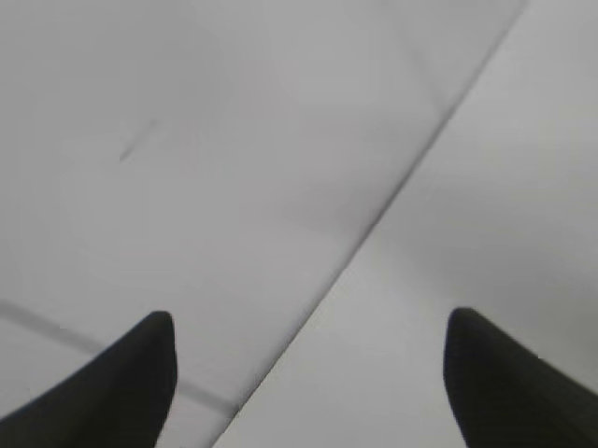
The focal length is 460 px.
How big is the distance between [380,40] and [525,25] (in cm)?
20.4

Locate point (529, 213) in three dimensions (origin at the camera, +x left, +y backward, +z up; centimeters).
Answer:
(-20.0, -40.2, -0.4)

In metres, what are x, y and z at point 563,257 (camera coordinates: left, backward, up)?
(-0.208, -0.364, -0.038)

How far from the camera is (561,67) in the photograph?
47.5 centimetres

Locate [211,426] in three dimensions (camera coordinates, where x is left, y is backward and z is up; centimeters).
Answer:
(7.5, -39.8, -18.7)

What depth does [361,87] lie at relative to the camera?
0.449 metres

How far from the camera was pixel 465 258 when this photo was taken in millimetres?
410

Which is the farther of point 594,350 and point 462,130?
point 462,130

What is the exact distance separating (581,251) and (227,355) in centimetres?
29.8

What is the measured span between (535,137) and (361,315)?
23.8cm

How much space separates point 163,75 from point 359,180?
0.206 meters

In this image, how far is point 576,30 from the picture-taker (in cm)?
49.2

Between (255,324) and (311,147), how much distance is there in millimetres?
168

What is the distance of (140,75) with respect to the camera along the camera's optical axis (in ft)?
1.151

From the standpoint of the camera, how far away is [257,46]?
390mm

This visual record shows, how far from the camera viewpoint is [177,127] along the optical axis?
36.2 centimetres

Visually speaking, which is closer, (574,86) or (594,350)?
(594,350)

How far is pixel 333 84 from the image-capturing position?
1.418 ft

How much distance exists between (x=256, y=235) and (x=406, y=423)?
0.625 ft

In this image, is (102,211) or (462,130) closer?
(102,211)

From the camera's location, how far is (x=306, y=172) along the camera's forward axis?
0.422 m
